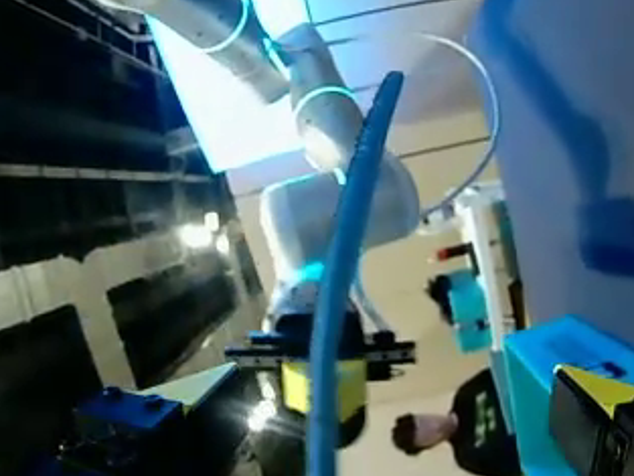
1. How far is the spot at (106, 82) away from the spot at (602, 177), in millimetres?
Roughly 5211 mm.
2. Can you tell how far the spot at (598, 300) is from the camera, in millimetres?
Maybe 540 mm.
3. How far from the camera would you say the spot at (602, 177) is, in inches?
Roughly 18.0 in.
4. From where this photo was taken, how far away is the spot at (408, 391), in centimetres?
Roughly 273.1 cm from the viewpoint.
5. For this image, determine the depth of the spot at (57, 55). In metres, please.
Close to 3.794 m.
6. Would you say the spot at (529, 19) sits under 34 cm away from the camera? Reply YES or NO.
NO
